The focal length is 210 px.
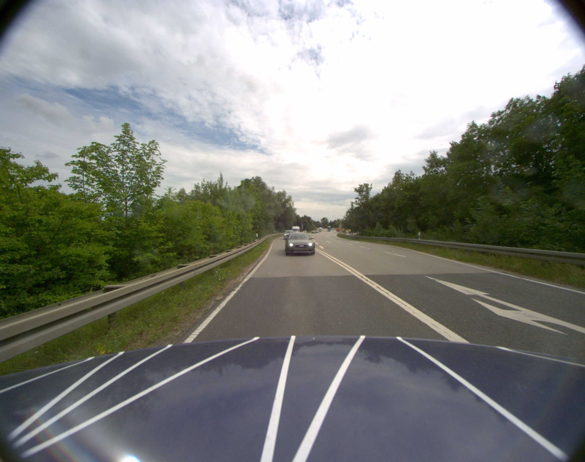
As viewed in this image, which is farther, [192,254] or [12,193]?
[192,254]

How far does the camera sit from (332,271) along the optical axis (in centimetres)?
823

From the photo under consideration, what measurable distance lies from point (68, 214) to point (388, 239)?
999 inches

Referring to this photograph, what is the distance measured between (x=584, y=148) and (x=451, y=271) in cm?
1065

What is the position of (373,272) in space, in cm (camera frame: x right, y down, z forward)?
(302, 148, 779)

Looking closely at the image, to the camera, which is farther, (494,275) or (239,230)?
(239,230)

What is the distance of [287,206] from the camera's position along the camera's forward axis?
205 feet

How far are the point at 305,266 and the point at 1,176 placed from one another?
850 cm

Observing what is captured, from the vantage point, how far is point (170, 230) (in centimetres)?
676

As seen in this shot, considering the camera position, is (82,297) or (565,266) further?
(565,266)

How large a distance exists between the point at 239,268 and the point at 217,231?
3921 mm

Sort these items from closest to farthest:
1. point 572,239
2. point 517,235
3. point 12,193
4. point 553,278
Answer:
1. point 12,193
2. point 553,278
3. point 572,239
4. point 517,235

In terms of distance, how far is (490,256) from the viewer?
9348 millimetres

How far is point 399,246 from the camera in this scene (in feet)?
64.4

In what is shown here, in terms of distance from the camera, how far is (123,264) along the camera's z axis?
21.3 feet

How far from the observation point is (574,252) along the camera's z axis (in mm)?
7322

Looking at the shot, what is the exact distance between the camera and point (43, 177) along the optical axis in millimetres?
4155

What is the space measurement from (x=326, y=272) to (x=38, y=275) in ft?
24.3

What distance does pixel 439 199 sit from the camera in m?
23.3

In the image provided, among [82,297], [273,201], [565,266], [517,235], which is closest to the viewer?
[82,297]

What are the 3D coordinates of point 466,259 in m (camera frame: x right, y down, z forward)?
(7.86, 1.21, 9.32)

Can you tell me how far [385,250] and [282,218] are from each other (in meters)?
54.7

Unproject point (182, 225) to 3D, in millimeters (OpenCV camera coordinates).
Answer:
(-3726, -262, 6896)
